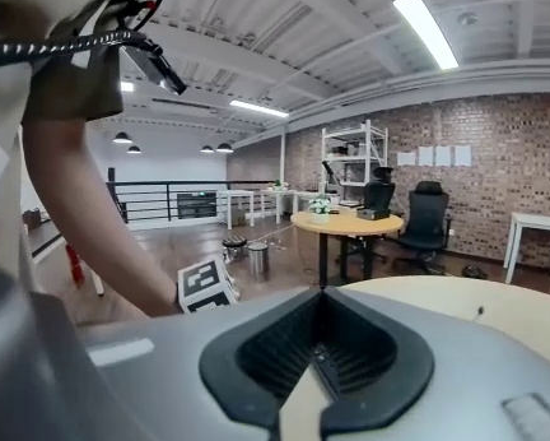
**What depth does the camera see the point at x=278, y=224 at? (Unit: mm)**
4313

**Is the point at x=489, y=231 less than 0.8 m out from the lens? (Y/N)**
N

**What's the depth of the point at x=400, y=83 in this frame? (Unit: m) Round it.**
1.90

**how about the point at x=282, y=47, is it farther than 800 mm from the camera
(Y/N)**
Y

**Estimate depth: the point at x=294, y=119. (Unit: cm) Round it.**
446

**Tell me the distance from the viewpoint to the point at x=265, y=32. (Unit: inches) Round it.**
71

